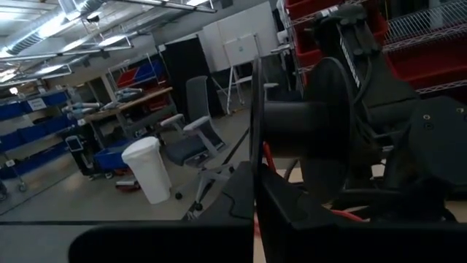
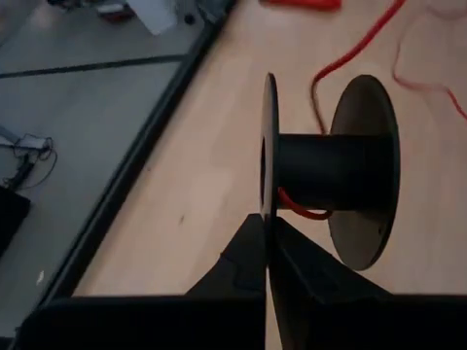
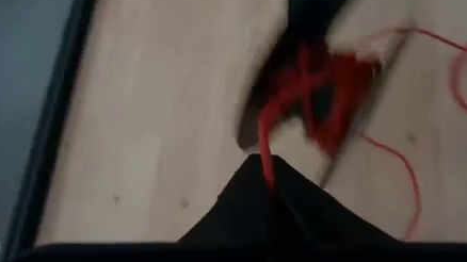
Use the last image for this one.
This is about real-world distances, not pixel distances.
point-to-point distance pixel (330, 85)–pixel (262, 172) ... 0.05 meters
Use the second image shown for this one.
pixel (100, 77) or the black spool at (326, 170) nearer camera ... the black spool at (326, 170)
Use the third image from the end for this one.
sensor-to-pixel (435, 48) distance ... 1.48 meters
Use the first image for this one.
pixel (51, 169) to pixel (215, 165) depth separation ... 1.48 meters
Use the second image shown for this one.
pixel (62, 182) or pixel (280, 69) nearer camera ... pixel (280, 69)
